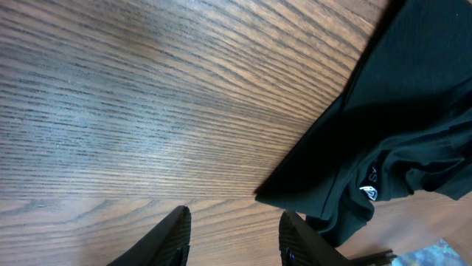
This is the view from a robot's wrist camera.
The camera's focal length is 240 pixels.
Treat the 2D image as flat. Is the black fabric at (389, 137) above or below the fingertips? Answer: Above.
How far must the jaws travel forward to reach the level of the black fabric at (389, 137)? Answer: 11 centimeters.
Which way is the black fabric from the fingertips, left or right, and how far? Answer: 13 centimeters to the right.
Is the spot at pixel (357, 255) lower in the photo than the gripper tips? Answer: Yes.
